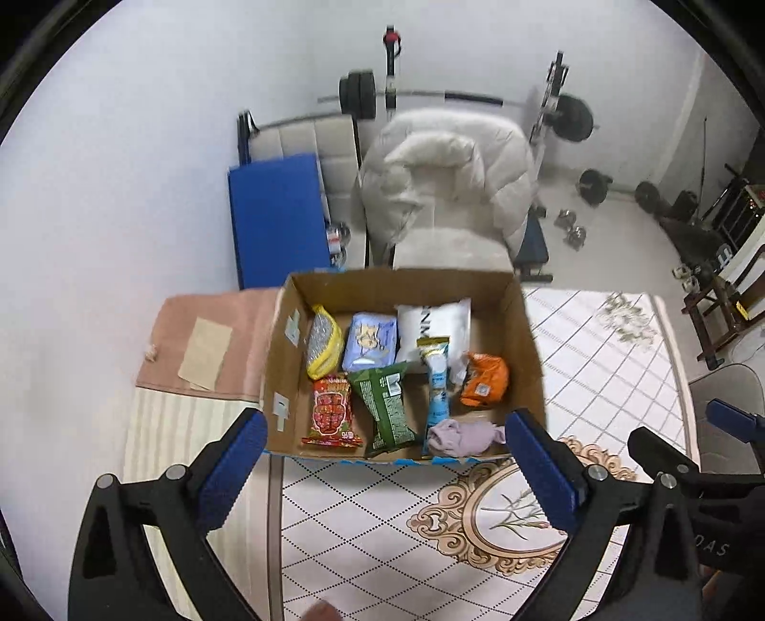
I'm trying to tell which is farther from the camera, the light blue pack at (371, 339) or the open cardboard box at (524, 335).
The light blue pack.
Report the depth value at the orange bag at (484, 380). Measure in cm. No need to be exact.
That's 36 centimetres.
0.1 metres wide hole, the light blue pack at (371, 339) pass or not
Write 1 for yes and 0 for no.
1
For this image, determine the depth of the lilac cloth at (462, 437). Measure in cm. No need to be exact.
About 32 centimetres from the camera.
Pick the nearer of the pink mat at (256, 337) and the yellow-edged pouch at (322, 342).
I'd say the yellow-edged pouch.
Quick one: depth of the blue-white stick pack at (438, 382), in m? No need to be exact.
It's 0.35 metres away.
